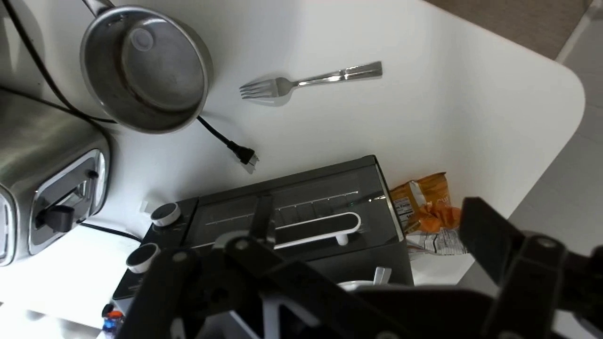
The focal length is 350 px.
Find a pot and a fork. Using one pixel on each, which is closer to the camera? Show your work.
Pot: pixel (101, 84), depth ~ 44.6 cm
Fork: pixel (311, 84), depth ~ 50.1 cm
Compare the depths: 44.6 < 50.1
Closer: pot
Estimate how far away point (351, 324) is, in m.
0.073
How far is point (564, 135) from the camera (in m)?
0.523
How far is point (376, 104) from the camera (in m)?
0.511
